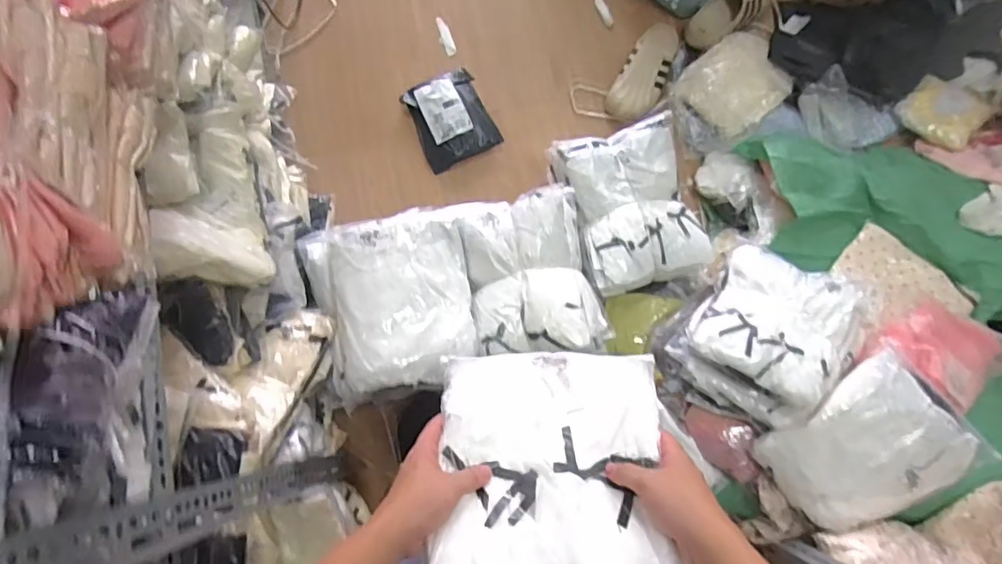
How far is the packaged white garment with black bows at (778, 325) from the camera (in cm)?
110.2
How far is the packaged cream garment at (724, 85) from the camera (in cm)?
138.8
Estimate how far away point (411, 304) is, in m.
1.028
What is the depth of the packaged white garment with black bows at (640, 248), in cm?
122.1
